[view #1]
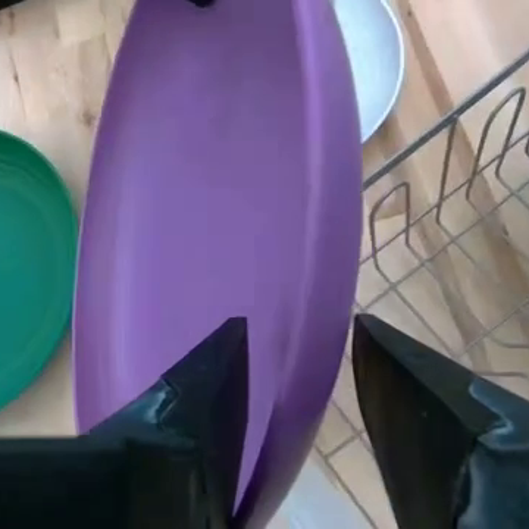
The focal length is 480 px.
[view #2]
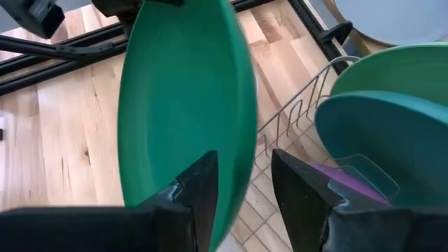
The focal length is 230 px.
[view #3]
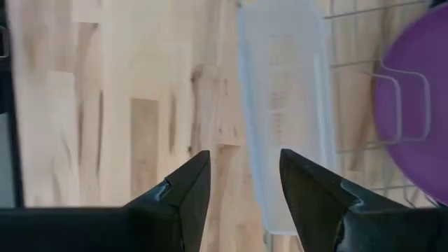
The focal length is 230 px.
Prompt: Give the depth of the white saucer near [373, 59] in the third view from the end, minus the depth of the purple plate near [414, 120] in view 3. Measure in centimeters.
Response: 11.0 centimetres

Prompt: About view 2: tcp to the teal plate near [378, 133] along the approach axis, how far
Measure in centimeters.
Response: 17.0 centimetres

